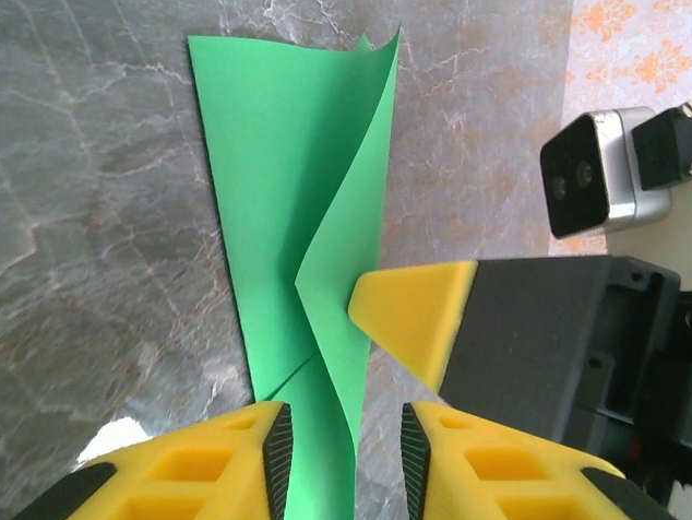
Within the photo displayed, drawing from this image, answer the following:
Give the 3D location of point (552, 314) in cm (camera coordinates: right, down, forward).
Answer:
(5.2, 1.3, 10.7)

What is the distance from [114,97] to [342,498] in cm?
15.6

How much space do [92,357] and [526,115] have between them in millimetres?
376

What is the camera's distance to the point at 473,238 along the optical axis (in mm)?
281

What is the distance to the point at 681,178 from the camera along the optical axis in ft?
0.461

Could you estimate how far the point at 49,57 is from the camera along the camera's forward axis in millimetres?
74

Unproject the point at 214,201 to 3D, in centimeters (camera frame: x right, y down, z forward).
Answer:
(-3.3, -1.5, 10.7)

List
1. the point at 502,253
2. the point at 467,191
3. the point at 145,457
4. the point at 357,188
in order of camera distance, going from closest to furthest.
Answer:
the point at 145,457 < the point at 357,188 < the point at 467,191 < the point at 502,253

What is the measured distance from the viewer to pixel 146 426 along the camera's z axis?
9.8 centimetres

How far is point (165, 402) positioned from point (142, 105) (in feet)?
0.222

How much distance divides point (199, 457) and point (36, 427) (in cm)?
3.5

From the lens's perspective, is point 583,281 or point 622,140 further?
point 622,140

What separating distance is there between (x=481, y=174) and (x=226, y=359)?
0.221 meters

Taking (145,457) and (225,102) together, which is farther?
(225,102)

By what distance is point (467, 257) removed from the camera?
0.909 feet

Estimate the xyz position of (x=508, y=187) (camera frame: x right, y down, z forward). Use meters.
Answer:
(0.128, -0.057, 0.341)

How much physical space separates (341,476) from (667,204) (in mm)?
151

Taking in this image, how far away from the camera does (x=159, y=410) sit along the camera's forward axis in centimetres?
10.0

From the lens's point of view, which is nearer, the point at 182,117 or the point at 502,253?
the point at 182,117

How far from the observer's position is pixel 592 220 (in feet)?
0.519

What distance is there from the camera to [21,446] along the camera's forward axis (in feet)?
0.253

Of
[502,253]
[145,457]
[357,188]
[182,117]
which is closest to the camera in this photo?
[145,457]

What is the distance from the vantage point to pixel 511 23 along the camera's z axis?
0.984ft
